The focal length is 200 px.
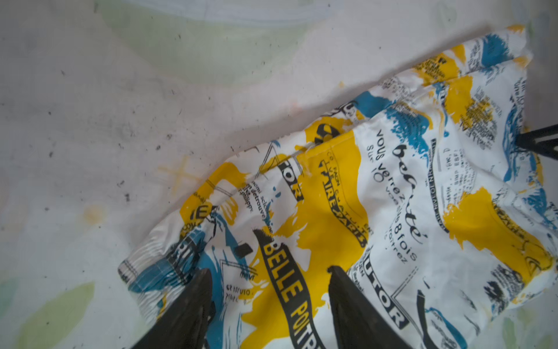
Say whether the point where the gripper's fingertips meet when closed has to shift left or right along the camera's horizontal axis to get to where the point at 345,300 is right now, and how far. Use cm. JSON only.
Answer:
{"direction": "right", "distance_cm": 2.9}

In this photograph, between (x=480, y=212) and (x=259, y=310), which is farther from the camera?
(x=480, y=212)

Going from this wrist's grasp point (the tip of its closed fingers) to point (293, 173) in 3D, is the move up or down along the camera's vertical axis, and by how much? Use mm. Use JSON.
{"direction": "up", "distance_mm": 47}

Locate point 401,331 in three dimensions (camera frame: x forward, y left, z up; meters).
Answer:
(0.160, -0.106, -0.125)

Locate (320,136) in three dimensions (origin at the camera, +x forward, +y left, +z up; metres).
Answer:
(0.167, -0.041, 0.025)

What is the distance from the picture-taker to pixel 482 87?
0.243m

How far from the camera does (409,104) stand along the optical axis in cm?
18.9

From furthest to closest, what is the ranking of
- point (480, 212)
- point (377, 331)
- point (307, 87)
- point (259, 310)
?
point (480, 212), point (307, 87), point (259, 310), point (377, 331)

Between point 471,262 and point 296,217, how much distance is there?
0.635ft

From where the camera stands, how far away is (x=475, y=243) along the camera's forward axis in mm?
202

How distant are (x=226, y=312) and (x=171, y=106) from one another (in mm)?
145

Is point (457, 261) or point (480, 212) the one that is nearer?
point (457, 261)

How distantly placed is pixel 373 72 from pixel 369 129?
0.085m

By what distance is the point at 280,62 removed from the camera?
187 mm

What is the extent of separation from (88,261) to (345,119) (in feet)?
0.738

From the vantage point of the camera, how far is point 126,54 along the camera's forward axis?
15.2cm

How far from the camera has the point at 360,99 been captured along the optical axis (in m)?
0.187

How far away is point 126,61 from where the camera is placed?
15.2 cm

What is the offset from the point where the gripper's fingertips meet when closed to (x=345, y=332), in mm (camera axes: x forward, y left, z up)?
(-15, -31, -11)

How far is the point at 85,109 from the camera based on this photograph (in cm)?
14.3

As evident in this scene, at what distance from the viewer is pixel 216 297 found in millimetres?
120

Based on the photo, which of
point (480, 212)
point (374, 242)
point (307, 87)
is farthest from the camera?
point (480, 212)

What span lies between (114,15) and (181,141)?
4.02 inches

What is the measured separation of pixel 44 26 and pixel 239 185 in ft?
0.574

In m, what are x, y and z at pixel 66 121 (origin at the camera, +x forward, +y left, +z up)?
(0.140, 0.147, 0.031)

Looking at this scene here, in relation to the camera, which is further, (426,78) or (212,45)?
(426,78)

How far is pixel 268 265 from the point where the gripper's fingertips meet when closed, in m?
0.035
